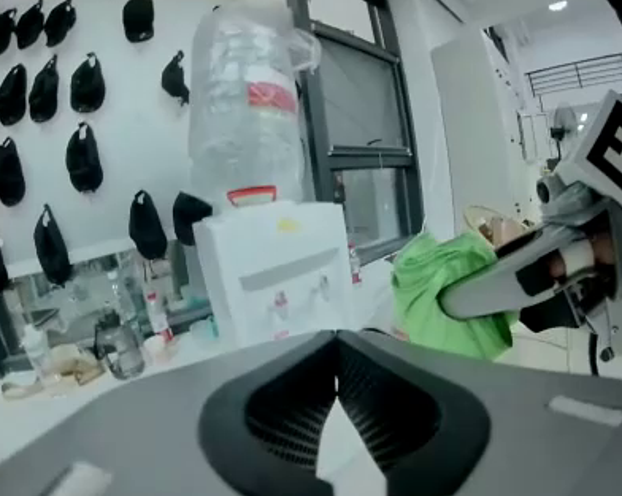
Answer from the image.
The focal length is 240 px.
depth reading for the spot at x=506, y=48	3.10 m
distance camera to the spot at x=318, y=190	1.24 m
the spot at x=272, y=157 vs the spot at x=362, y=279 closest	The spot at x=272, y=157
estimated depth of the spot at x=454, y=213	1.53 m
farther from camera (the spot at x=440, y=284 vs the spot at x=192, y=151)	The spot at x=192, y=151
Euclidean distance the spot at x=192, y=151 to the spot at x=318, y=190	0.83 m
